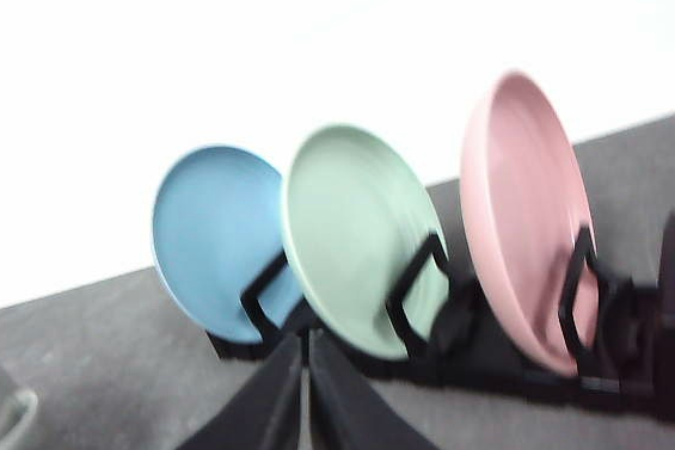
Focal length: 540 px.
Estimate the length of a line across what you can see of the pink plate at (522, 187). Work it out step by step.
True size ≈ 18.5 cm
Edges: (499, 80), (557, 372)
Apparent size = √((557 − 499)² + (372 − 80)²) = 298 px
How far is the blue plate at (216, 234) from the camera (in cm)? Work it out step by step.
True size ≈ 19.0 cm
Edges: (217, 147), (217, 334)
Apparent size = 334 − 147 = 187 px
Distance = focal length × true size ÷ apparent size = 540 × 19.0 ÷ 187 = 54.9 cm
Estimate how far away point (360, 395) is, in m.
0.094
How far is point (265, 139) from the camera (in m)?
0.775
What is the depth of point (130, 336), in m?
0.687
